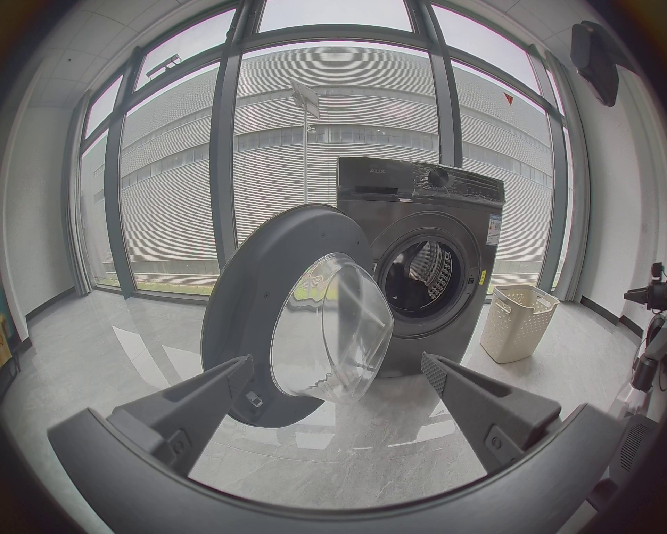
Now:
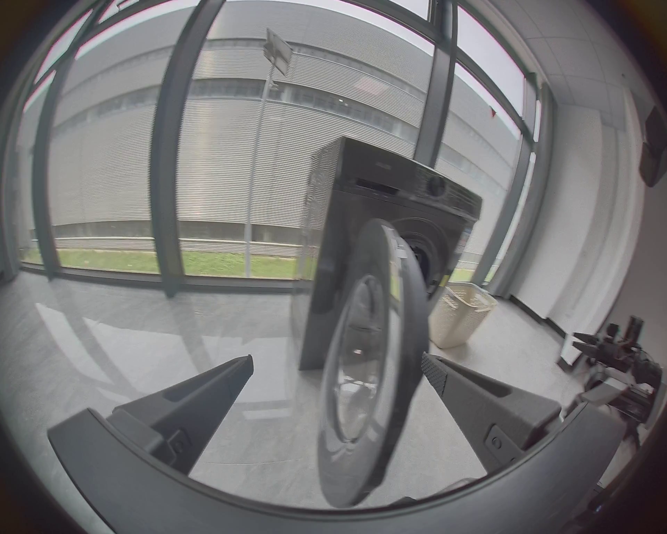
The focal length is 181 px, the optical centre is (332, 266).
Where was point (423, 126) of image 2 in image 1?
[441, 130]
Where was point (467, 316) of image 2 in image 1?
[524, 320]
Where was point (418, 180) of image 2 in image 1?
[415, 176]
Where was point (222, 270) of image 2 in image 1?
hidden
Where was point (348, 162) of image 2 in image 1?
[344, 174]
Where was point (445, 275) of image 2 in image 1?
[483, 270]
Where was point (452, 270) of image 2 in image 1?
[492, 266]
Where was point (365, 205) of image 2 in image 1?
[370, 208]
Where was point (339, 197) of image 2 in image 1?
[345, 205]
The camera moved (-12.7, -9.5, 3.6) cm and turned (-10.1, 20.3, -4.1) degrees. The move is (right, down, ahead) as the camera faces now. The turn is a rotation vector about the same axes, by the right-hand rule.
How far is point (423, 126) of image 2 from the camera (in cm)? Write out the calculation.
In image 1: (441, 130)
Lens distortion: too large to triangulate
Estimated depth ≈ 90.0 cm
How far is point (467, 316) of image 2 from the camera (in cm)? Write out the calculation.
In image 1: (524, 320)
Lens distortion: too large to triangulate
Estimated depth ≈ 81.2 cm
